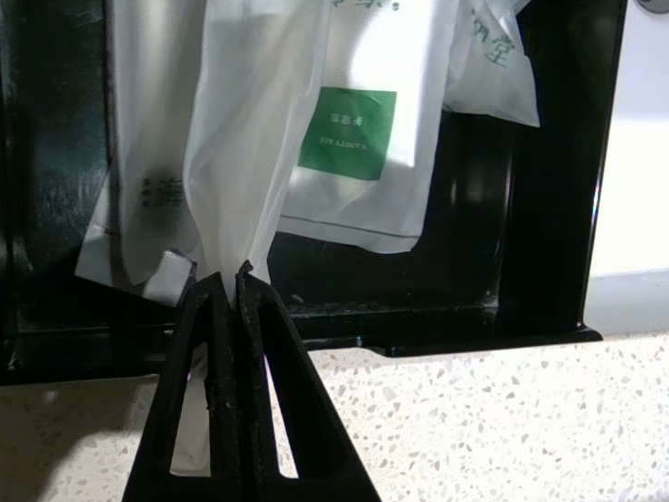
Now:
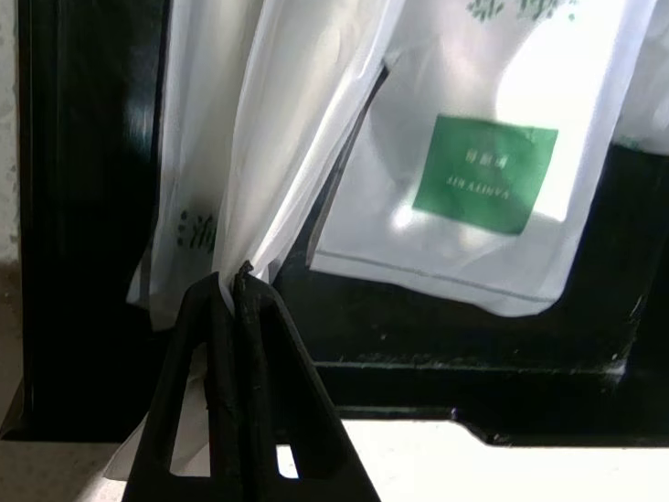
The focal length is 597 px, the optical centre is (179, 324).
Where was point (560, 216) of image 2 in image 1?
[410, 162]
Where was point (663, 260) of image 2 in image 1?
[510, 208]
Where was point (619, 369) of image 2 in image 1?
[493, 303]
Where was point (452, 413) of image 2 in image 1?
[358, 340]
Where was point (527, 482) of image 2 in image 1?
[441, 417]
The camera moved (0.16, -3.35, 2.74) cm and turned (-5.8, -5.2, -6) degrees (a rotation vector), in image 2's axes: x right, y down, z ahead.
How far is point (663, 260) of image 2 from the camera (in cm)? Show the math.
Same point in image 1: (510, 208)
Lens distortion: small
With the camera's turn undone = (510, 208) rotated by (5.8, 5.2, 6) degrees = (608, 177)
Disparity in y = 177 - 260 = -83 px
Pixels from centre = 177 - 324 = -147 px
Depth = (focal length * move down - pixels from centre * move ahead) / disparity = (597 * (-3.35) - (-147) * 2.74) / (-83) = (-1999.95 - (-402.78)) / (-83) = -1597.17 / (-83) = 19.2 cm
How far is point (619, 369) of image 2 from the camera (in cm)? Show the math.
Same point in image 1: (493, 303)
Lens distortion: small
With the camera's turn undone = (493, 303) rotated by (5.8, 5.2, 6) degrees = (572, 277)
Disparity in y = 277 - 369 = -92 px
Pixels from centre = 277 - 324 = -47 px
Depth = (focal length * move down - pixels from centre * move ahead) / disparity = (597 * (-3.35) - (-47) * 2.74) / (-92) = (-1999.95 - (-128.78)) / (-92) = -1871.17 / (-92) = 20.3 cm
